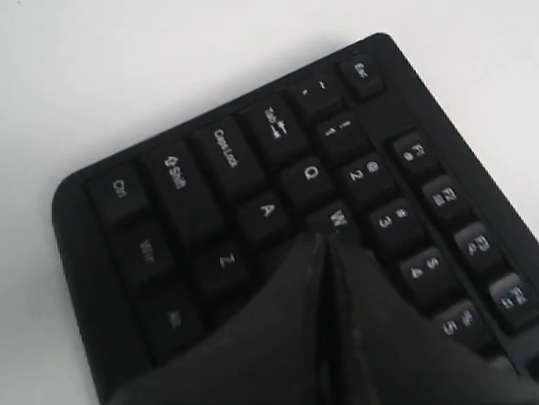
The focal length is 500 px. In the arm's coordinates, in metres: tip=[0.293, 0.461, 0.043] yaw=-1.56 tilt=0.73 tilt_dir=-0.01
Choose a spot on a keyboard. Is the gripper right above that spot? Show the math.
Keyboard: at (173, 228)
Going straight down, the gripper lands at: (317, 311)
Offset right in the picture ≈ -0.048 m
Offset up in the picture ≈ 0.025 m
Picture right, in the arm's axes = (cos(yaw), sin(yaw)) = (cos(-1.56), sin(-1.56)) = (0.011, -1.000)
Picture up, in the arm's axes = (-sin(yaw), cos(yaw)) = (1.000, 0.011)
Move = offset right · picture right + offset up · picture up = -0.048 · (0.011, -1.000) + 0.025 · (1.000, 0.011) = (0.024, 0.048) m
Target = tip + move = (0.293, 0.461) + (0.024, 0.048) = (0.317, 0.509) m
Length of the move = √(0.024² + 0.048²) = 0.054 m
Lined up (within 0.02 m)? 0.054 ≥ 0.02, so no
